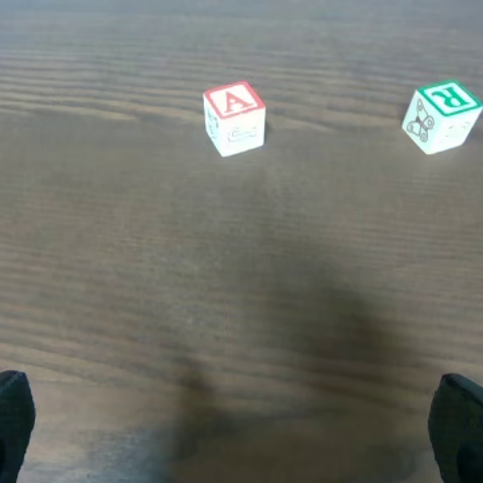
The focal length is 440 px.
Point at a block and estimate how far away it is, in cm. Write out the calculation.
Pixel: (446, 108)
Edge pixels: (416, 90), (464, 139)
Size in the image = √((464 - 416)² + (139 - 90)²) = 69 px
Actual size ≈ 4.4 cm
Distance from the camera = focal length · actual size / size in the image = 440 · 4.4 / 69 = 28.1 cm
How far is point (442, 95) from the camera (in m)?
0.261
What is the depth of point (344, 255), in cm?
23.3
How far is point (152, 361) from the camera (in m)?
0.202
